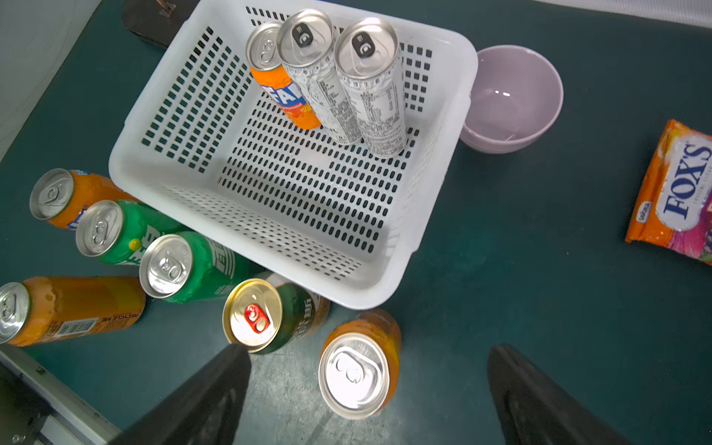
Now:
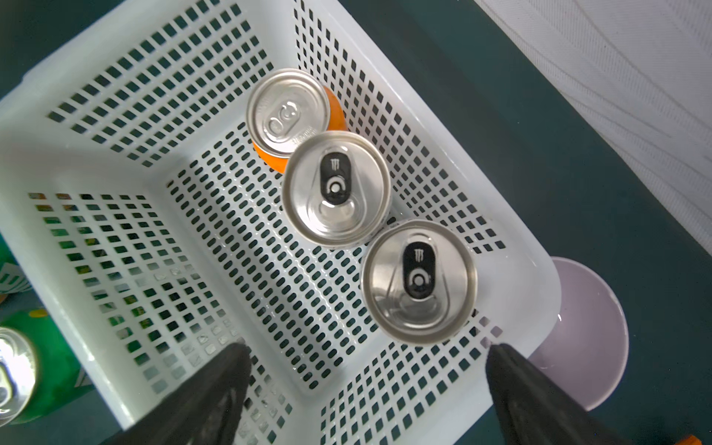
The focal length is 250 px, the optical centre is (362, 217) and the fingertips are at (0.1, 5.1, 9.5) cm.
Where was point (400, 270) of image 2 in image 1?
[353, 50]
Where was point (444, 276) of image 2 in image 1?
[378, 40]
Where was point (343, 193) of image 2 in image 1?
[309, 38]
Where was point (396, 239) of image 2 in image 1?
[346, 41]
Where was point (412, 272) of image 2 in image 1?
[361, 47]
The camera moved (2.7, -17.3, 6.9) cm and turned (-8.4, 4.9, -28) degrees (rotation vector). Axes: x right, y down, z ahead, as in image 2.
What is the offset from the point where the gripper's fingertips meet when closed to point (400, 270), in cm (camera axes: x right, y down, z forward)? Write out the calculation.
Match in image 1: (353, 50)
Lens distortion: small, but non-square pixels can throw off triangulation
Depth: about 12.1 cm
Right of the camera: about 1.8 cm
Down from the camera: about 2.4 cm
Offset = (right, down, depth) - fingertips = (1.8, 2.4, 12.1) - (0.1, 5.1, 9.5) = (1.7, -2.7, 2.6) cm
Is that point where the fingertips would close? no
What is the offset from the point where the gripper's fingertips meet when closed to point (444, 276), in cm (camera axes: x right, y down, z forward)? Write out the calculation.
Match in image 1: (378, 40)
Lens distortion: small, but non-square pixels can throw off triangulation
Depth: about 11.8 cm
Right of the camera: about 3.9 cm
Down from the camera: about 2.6 cm
Offset = (right, down, depth) - fingertips = (3.9, 2.6, 11.8) - (0.1, 5.1, 9.5) = (3.8, -2.5, 2.3) cm
Is that point where the fingertips would close? no
